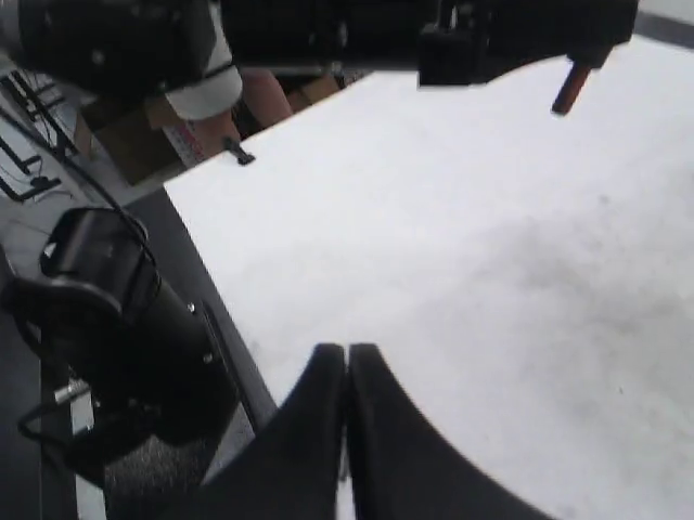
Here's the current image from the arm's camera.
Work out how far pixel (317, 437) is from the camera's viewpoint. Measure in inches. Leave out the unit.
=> 3
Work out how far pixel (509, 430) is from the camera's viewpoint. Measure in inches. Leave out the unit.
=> 14
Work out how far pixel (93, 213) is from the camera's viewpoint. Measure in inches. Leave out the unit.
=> 16
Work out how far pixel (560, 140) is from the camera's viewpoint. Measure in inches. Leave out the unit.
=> 22
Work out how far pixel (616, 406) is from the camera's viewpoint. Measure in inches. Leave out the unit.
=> 14
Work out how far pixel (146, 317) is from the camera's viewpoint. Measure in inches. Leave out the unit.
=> 16
